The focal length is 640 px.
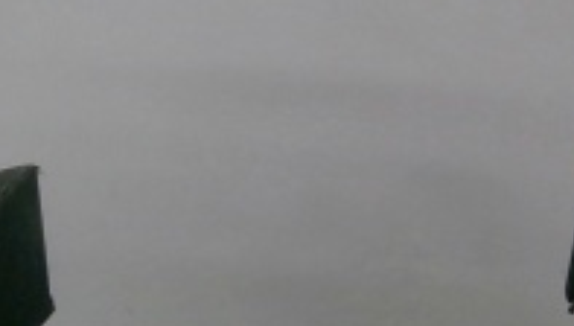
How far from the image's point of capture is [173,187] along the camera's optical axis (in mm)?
170

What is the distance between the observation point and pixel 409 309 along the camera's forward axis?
0.503 ft

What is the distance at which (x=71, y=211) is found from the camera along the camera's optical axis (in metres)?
0.167

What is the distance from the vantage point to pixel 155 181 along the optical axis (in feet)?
0.562

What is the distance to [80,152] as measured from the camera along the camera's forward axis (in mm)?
176

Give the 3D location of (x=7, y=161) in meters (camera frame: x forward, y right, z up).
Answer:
(0.174, -0.079, 0.000)

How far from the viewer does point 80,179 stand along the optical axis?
0.172 m

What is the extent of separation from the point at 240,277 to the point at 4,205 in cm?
8.6

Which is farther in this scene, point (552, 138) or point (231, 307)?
point (552, 138)

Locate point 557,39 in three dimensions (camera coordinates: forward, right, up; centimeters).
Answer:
(19.5, 8.2, 3.7)

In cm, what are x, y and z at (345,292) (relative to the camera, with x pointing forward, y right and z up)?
(15.6, 1.4, -3.2)

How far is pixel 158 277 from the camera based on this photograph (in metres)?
0.158

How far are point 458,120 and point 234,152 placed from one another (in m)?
0.064

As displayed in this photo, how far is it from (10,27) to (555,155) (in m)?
0.169

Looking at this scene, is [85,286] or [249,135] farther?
[249,135]

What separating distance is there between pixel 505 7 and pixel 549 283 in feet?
0.296

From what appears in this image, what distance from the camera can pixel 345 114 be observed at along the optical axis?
181 millimetres

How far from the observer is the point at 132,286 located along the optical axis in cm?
15.7

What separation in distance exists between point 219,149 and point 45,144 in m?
0.050

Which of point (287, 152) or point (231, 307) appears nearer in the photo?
point (231, 307)

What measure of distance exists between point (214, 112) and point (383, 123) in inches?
1.90
